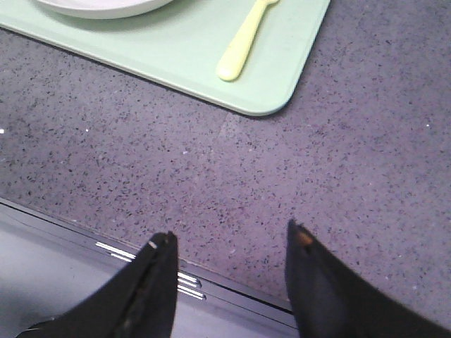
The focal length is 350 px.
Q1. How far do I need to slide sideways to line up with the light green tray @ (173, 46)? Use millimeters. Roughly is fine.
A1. left by 54

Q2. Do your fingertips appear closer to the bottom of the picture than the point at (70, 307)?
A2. no

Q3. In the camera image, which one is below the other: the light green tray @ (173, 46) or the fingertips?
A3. the fingertips

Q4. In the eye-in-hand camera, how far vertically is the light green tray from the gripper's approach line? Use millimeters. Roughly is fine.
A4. up by 56

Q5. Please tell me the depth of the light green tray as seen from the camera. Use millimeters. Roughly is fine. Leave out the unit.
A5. 343

